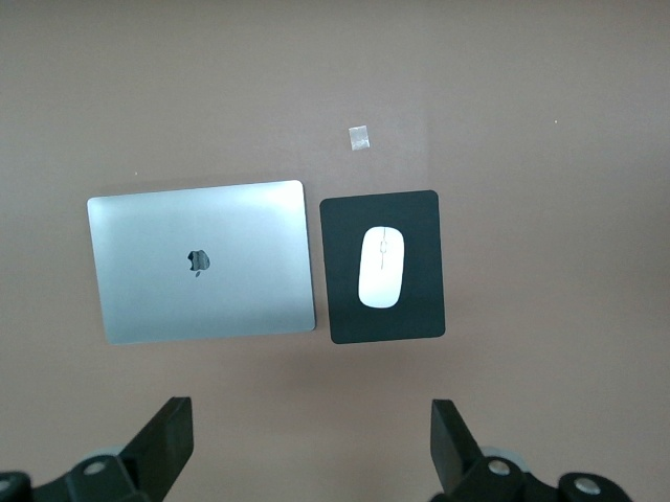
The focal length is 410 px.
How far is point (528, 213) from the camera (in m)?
0.555
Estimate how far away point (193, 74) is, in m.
0.547
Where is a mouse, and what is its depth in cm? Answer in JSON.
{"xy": [382, 250], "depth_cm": 55.1}
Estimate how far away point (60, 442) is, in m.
0.610
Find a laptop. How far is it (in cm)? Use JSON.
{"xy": [196, 261], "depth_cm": 56.3}
